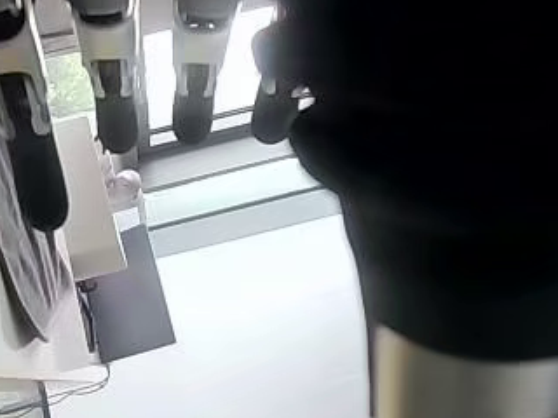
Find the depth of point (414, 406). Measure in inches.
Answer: Around 3.2 in.
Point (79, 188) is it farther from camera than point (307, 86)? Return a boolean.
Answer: True
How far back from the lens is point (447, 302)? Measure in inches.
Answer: Looks like 2.8 in.
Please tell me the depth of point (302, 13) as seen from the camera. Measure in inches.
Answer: I'd estimate 2.4 in.
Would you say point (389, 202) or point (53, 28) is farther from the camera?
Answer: Point (53, 28) is further away.
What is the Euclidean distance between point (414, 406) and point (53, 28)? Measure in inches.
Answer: The distance is about 37.6 in.
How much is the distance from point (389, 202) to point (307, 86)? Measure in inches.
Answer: Somewhere around 0.7 in.
